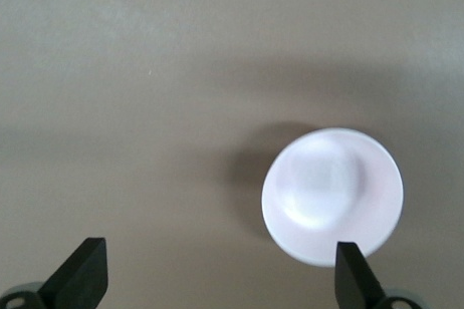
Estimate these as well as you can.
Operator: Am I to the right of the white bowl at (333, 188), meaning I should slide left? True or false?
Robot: False
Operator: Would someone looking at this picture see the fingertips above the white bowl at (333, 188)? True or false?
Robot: False.
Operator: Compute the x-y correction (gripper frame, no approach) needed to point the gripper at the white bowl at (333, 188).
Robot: It's 9.1 cm right and 2.1 cm down.
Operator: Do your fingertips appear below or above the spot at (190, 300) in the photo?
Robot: The fingertips appear above the spot at (190, 300) in the photo.
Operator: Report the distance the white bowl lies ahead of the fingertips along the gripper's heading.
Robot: About 19.3 cm along the axis.
